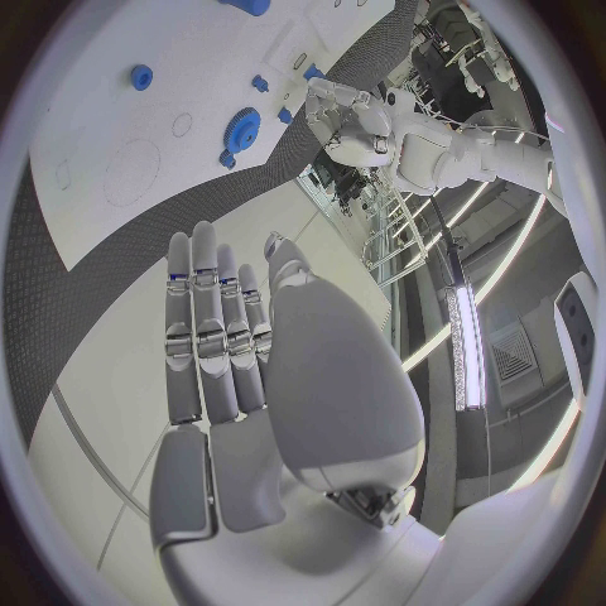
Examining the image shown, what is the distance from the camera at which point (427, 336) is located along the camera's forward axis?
2007 mm

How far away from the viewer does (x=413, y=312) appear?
2342 millimetres

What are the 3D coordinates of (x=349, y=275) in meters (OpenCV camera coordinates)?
(0.399, -0.165, 1.264)

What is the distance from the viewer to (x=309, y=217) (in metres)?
1.339

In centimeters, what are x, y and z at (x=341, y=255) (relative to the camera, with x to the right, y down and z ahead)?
(34.4, -29.2, 127.5)

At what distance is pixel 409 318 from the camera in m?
2.363

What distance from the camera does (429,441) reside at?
59.70 inches

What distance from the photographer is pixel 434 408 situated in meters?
1.661

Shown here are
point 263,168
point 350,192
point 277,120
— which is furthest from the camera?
point 350,192

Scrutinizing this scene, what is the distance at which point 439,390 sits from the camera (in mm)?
1696

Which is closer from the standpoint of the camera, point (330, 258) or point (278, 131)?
point (278, 131)

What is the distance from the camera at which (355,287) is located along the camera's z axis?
125.8cm

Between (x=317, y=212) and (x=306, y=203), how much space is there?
0.120 m

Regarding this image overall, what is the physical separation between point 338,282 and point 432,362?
1957mm

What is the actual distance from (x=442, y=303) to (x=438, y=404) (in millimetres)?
1139

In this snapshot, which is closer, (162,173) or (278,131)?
(162,173)

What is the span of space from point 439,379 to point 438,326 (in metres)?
0.593

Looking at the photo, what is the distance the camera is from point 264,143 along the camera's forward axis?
10.92 inches

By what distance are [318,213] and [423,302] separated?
2.123 meters

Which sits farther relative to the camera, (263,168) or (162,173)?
(263,168)

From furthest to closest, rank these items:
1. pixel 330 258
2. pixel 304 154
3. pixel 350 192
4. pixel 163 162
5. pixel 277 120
pixel 350 192 → pixel 330 258 → pixel 304 154 → pixel 277 120 → pixel 163 162

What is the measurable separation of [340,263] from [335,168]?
3.091 ft

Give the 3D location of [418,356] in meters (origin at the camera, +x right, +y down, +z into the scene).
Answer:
(1.051, 0.373, 1.231)
